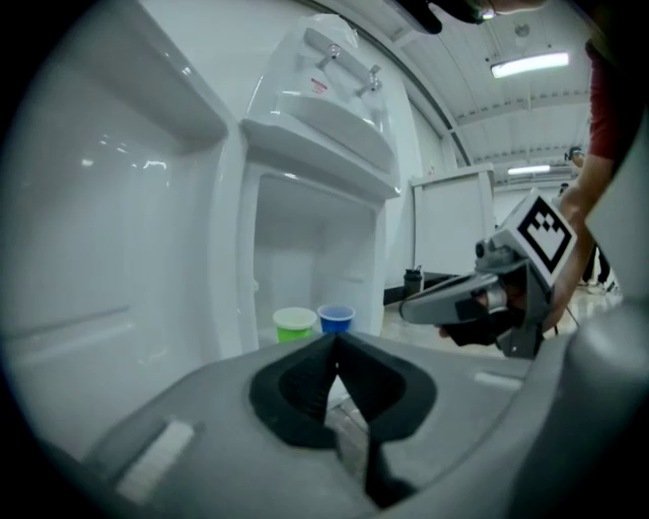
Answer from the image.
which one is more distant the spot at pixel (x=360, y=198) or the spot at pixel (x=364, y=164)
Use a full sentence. Measured from the camera, the farther of the spot at pixel (x=360, y=198) and the spot at pixel (x=364, y=164) is the spot at pixel (x=360, y=198).
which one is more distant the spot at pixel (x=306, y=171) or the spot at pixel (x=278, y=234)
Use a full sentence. Measured from the camera, the farther of the spot at pixel (x=306, y=171) and the spot at pixel (x=278, y=234) is the spot at pixel (x=278, y=234).
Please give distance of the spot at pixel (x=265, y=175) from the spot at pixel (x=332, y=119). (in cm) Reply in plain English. Straight-line distance, the spot at pixel (x=265, y=175) to the spot at pixel (x=332, y=119): 11.9 cm.
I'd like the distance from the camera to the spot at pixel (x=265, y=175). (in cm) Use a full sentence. The distance between the camera and the spot at pixel (x=265, y=175) comes out to 17.1 cm.
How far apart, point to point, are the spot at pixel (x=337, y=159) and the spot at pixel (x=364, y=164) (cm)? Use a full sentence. The Euclidean distance from the spot at pixel (x=337, y=159) to the spot at pixel (x=364, y=164) measures 5.2 cm.
